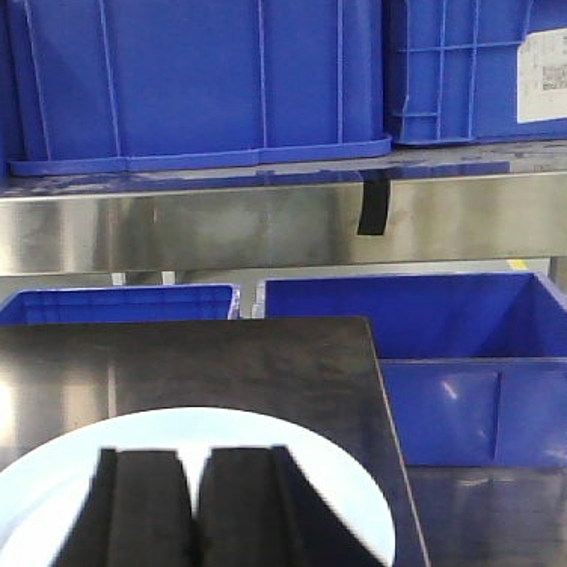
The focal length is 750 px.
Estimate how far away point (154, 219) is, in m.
0.53
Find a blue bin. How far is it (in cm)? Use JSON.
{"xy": [495, 364], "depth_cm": 99.3}
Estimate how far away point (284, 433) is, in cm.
37.6
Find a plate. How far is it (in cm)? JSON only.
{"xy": [5, 539], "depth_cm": 34.1}
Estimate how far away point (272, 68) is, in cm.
64.2
